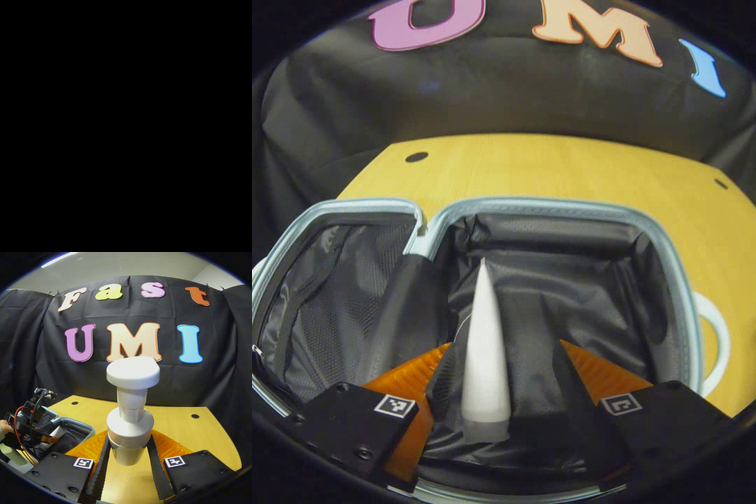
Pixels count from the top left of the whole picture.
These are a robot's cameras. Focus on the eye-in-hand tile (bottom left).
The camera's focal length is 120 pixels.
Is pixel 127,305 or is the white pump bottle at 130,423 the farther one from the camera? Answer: It would be pixel 127,305.
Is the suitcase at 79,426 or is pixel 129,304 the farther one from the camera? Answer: It would be pixel 129,304.
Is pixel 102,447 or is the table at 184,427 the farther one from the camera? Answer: It would be the table at 184,427.
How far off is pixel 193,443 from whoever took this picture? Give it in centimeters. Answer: Pixel 193,443 sits about 36.2 centimeters away.
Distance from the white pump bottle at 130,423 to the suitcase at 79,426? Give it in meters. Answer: Best guess: 0.462 meters.
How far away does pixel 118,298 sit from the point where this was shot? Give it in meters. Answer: 0.671 meters, roughly.
